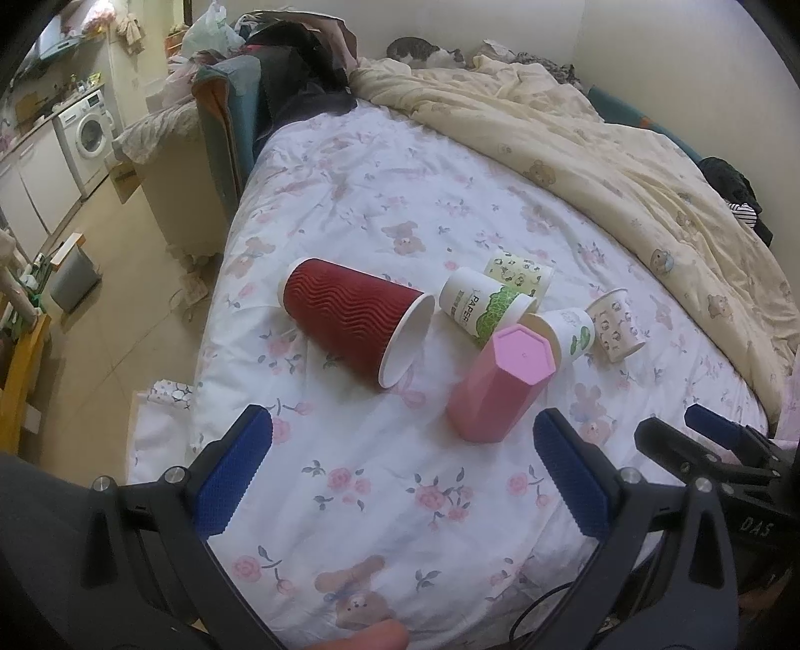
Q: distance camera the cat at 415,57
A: 108.2cm
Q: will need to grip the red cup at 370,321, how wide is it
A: 7.1cm
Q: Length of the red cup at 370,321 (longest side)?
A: 14.1cm
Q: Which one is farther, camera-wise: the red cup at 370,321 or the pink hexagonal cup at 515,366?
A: The red cup
